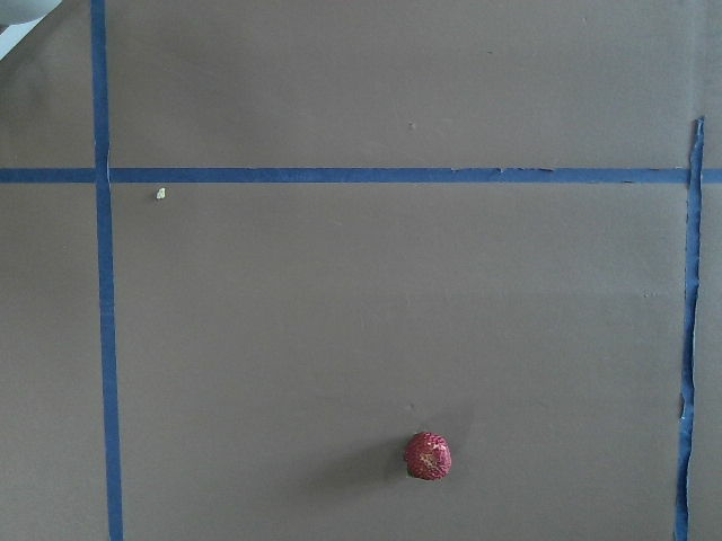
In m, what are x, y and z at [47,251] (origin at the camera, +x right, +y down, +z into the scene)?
(-0.209, -0.014, 0.349)

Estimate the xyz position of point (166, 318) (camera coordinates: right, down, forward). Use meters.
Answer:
(-0.132, 0.030, 0.354)

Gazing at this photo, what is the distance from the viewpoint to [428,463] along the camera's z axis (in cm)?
33.4

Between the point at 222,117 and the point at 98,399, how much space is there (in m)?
0.21

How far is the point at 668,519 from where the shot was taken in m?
0.37

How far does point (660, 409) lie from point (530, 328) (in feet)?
0.36

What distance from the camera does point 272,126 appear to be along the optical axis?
347 millimetres

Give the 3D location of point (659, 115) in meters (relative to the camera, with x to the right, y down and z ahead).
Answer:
(0.201, -0.107, 0.353)

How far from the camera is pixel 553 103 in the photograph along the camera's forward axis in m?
0.35

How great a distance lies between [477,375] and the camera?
361mm

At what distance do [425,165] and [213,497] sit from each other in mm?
271

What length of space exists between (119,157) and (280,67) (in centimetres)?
12.2

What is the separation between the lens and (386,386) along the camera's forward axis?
360 mm

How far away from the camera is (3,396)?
0.35 m

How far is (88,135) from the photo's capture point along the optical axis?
1.132ft

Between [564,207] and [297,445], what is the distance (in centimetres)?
24.4

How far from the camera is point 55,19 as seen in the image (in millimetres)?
339

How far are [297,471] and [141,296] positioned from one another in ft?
0.52
